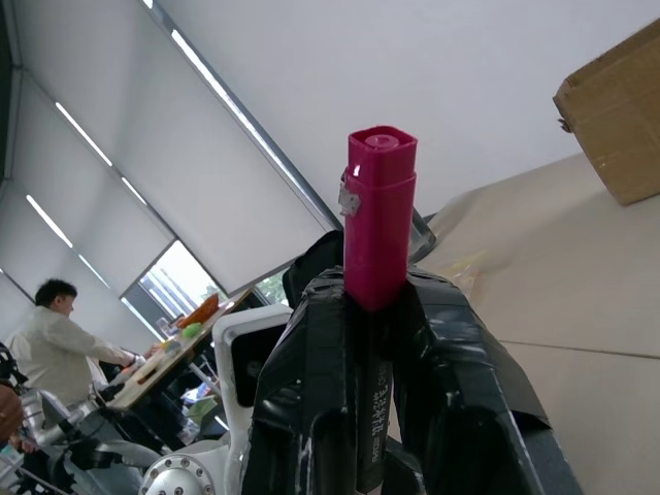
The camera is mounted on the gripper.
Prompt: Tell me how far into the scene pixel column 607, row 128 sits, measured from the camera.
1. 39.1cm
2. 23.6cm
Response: 1.

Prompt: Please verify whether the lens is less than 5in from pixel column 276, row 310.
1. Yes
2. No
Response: 2.

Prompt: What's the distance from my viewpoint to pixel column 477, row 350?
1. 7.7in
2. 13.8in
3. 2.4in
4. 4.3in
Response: 3.

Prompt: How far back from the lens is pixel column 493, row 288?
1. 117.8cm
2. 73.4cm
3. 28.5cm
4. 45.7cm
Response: 4.

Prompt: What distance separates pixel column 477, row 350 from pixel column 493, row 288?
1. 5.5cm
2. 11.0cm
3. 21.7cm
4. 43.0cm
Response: 4.

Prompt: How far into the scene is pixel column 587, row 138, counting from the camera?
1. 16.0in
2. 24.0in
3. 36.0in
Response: 1.

